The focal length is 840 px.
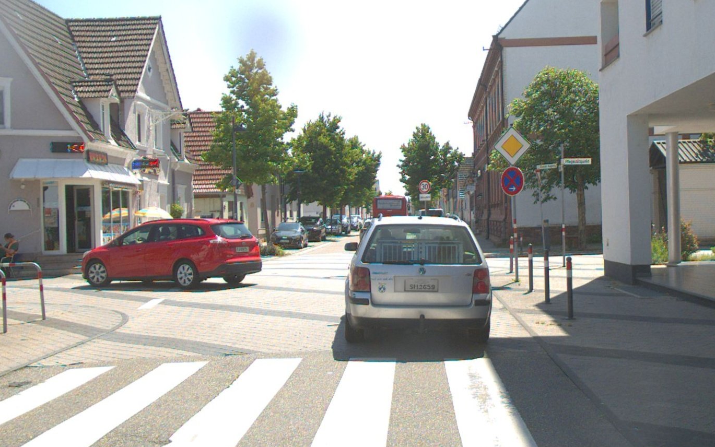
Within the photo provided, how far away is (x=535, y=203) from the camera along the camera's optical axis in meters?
39.6

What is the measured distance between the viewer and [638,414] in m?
6.14

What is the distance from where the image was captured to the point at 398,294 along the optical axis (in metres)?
8.96

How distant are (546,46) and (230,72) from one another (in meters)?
15.1

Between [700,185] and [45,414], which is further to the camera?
[700,185]

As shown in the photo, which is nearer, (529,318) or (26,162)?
(529,318)

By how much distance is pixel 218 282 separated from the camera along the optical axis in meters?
19.9

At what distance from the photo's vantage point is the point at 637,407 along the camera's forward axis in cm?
637

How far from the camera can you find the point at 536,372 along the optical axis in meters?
8.06

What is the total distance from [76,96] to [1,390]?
22.2m

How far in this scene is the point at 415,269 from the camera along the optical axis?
8954 mm

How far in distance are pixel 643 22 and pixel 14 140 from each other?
20.2m

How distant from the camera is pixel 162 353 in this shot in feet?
32.2

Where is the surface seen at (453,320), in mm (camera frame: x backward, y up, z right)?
(-8918, -985, 1021)

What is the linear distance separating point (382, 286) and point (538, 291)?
7.24m

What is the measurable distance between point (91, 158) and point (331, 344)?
798 inches

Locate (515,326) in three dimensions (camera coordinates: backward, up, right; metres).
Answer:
(-11.06, -1.30, 2.08)

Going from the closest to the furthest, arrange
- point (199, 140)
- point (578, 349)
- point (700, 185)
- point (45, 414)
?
point (45, 414)
point (578, 349)
point (700, 185)
point (199, 140)

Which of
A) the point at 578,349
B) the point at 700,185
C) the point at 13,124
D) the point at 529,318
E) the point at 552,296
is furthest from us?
the point at 700,185

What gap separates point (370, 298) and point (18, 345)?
16.1 feet

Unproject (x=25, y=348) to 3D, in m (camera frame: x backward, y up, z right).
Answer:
(-10.89, -1.49, -4.14)

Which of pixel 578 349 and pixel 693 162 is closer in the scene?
pixel 578 349

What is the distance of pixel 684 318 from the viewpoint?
431 inches
